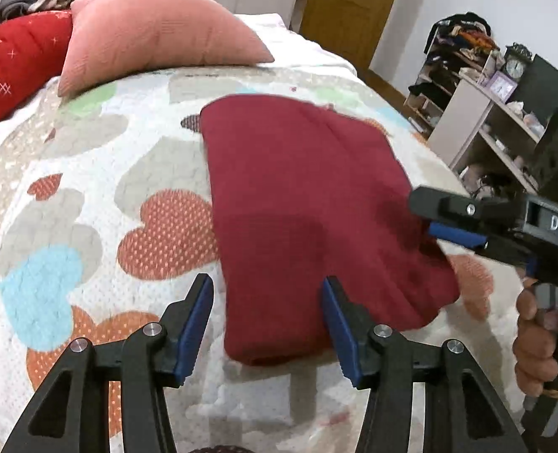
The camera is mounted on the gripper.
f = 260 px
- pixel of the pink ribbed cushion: (156, 34)
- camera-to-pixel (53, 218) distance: 164 millimetres
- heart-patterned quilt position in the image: (60, 214)
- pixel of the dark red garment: (311, 206)
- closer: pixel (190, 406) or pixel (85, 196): pixel (190, 406)
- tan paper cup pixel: not in frame
